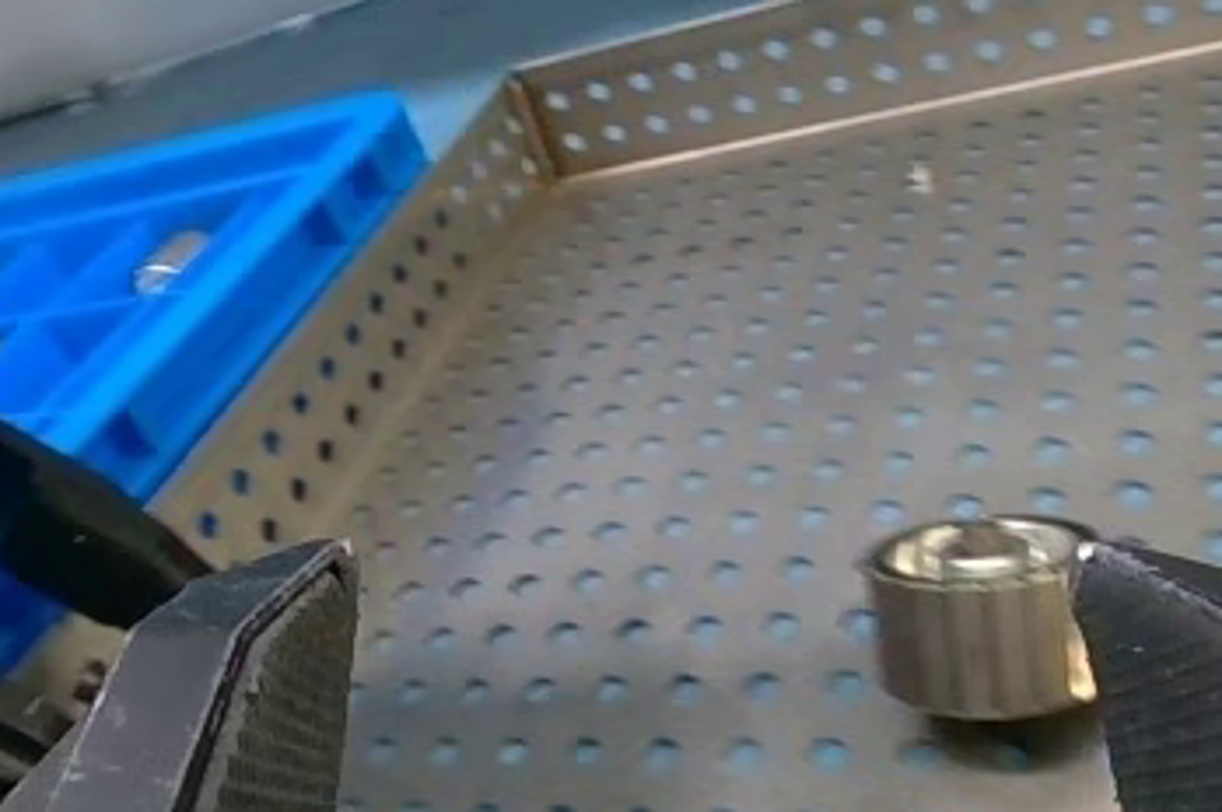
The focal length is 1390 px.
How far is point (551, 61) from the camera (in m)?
0.444
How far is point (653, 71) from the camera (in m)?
0.433
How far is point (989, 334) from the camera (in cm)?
29.5
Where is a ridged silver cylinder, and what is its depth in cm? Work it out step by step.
Location: (978, 642)
Opposite edges: (969, 523), (986, 719)
Size in pixels = √((986 − 969)² + (719 − 523)²) = 197 px
Real size ≈ 3.0 cm
Distance = focal length × real size ÷ size in pixels = 1390 × 3.0 ÷ 197 = 21.2 cm
